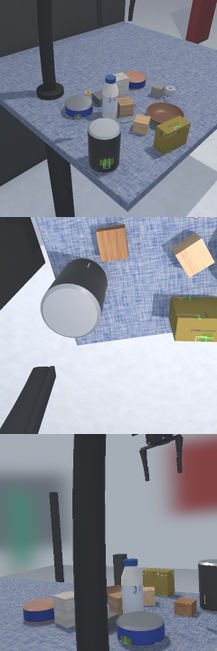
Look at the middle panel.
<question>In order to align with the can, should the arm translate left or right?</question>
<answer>left</answer>
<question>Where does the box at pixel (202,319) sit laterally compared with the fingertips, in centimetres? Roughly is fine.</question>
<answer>right by 10</answer>
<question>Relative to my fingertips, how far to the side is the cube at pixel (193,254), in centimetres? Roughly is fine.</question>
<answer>right by 9</answer>
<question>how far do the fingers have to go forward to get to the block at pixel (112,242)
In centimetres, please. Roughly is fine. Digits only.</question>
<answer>28</answer>
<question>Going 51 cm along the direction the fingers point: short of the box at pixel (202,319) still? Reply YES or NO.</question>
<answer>NO</answer>
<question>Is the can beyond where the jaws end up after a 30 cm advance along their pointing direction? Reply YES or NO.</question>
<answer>NO</answer>
